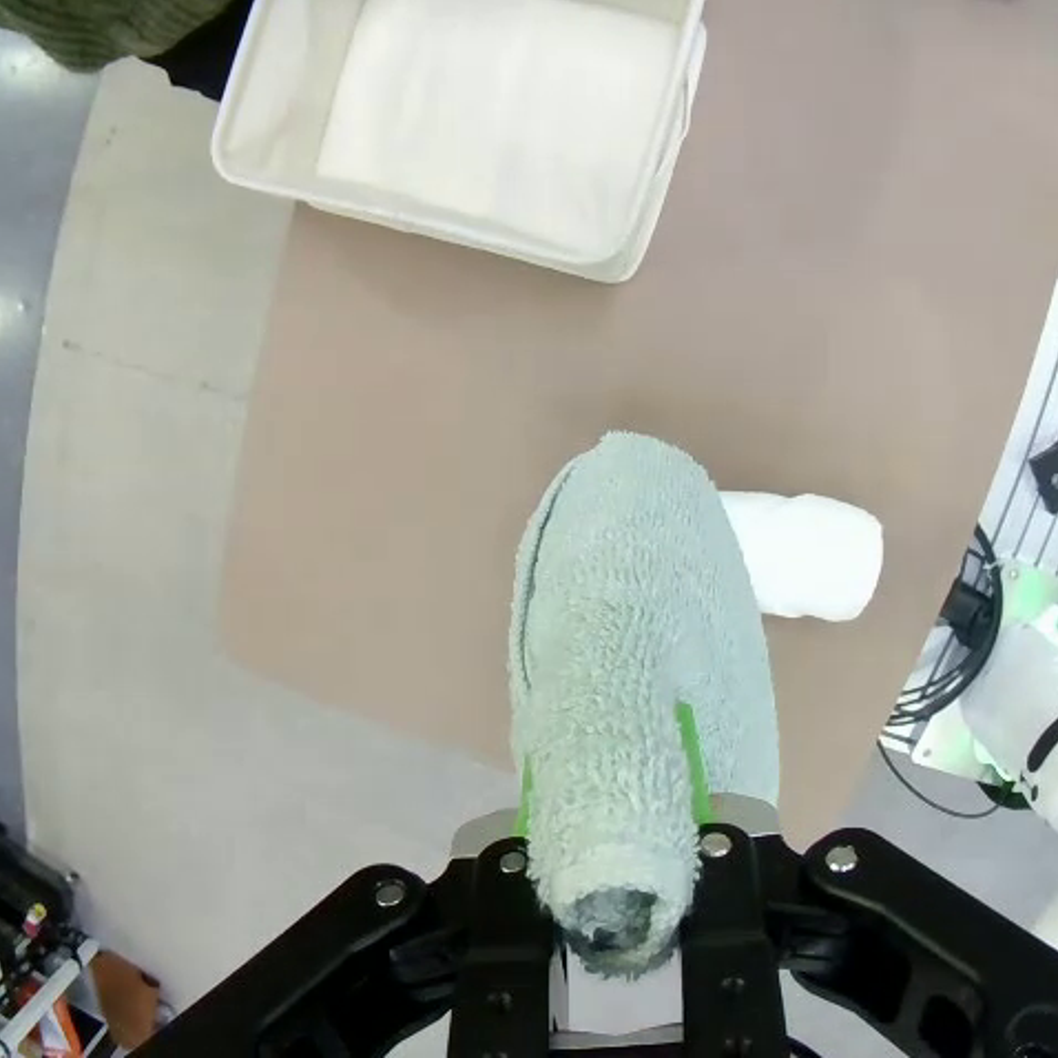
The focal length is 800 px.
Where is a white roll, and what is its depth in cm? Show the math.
Position in the image: (813, 550)
Edge pixels: (799, 615), (803, 495)
Size in pixels = √((803 - 799)² + (615 - 495)²) = 120 px
True size ≈ 8.5 cm
Depth = focal length · true size / size in pixels = 800 · 8.5 / 120 = 56.7 cm
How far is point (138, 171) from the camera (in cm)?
150.1
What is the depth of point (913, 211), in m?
0.518
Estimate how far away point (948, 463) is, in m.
0.561
